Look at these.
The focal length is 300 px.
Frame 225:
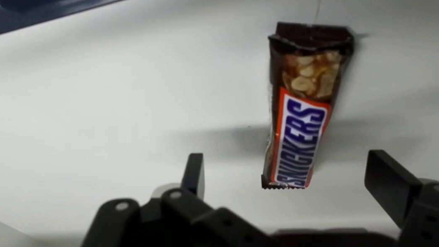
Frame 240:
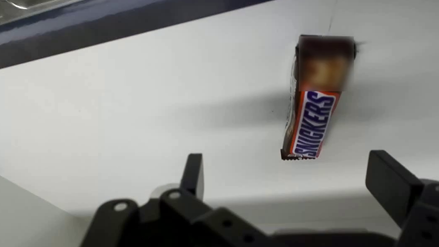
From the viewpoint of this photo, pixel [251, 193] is 35.1cm away.
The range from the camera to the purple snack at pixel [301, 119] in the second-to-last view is 14.1cm.
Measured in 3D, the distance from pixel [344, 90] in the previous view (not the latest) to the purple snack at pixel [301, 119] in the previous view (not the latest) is 3.3cm.
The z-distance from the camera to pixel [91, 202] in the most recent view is 40.5cm.
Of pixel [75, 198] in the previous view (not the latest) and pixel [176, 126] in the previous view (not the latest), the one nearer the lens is pixel [176, 126] in the previous view (not the latest).
